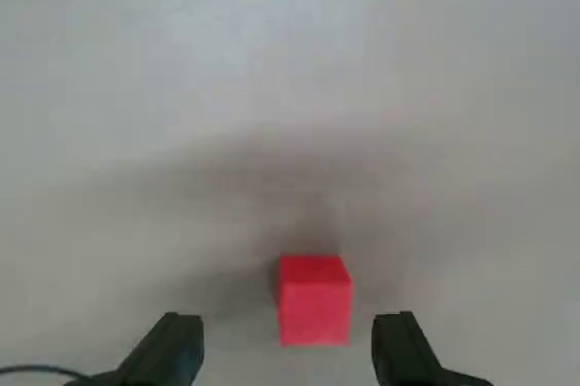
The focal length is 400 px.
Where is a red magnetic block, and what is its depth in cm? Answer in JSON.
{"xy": [313, 299], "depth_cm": 19.4}
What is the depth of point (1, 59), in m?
0.18
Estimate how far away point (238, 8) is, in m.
0.19
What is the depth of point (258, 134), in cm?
20.6
